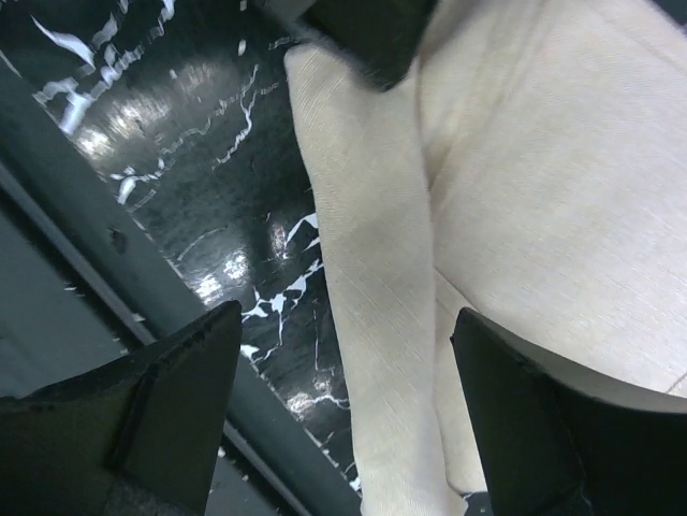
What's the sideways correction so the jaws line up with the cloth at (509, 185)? Probably 7.5 centimetres right.
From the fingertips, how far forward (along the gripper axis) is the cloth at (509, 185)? About 6.7 centimetres, forward only.
